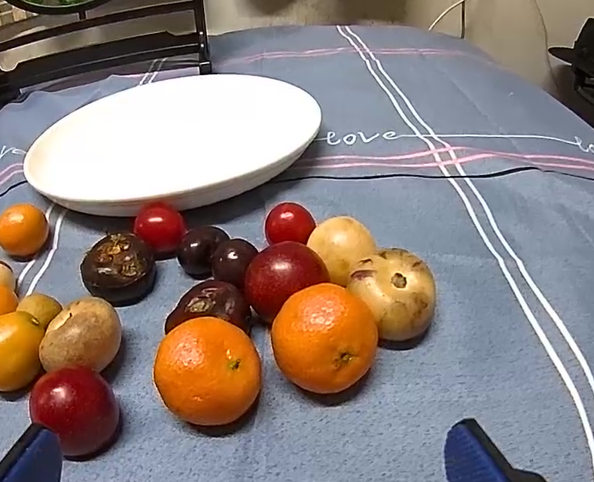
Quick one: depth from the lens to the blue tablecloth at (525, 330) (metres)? around 0.221 m
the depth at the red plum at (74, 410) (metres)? around 0.156 m
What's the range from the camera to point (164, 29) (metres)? around 1.173 m
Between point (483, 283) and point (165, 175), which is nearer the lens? point (483, 283)
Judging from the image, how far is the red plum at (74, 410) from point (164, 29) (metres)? around 1.247 m
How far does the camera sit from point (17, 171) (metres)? around 0.368 m
